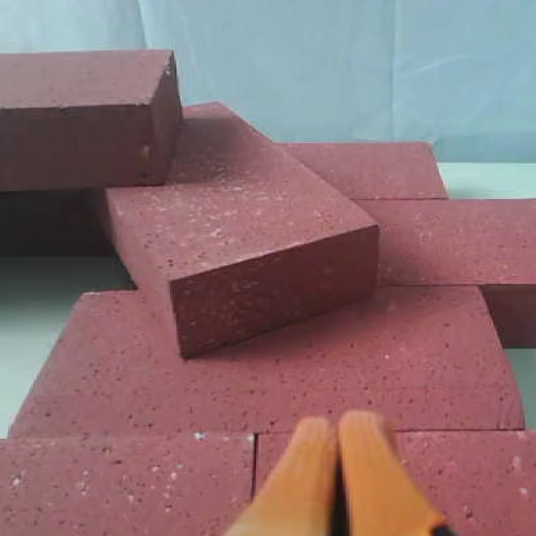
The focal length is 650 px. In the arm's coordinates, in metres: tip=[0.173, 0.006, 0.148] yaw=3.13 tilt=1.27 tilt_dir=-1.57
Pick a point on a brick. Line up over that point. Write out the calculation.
Brick: pixel (413, 352)
Going straight down, the gripper lands: below the image
Offset right in the image ≈ 0.035 m
Offset up in the image ≈ 0.175 m
Image right, in the arm's axes = (cos(yaw), sin(yaw)) = (cos(3.13), sin(3.13)) = (-1.000, 0.012)
Image up, in the arm's axes = (-sin(yaw), cos(yaw)) = (-0.012, -1.000)
Move = offset right × image right + offset up × image up = 0.035 × (-1.000, 0.012) + 0.175 × (-0.012, -1.000) = (-0.037, -0.175) m
New position = tip + move = (0.173, 0.006) + (-0.037, -0.175) = (0.136, -0.169) m
Distance to move = √((-0.037)² + (-0.175)²) = 0.179 m
Lined up already (within 0.02 m)? 0.179 ≥ 0.02, so no
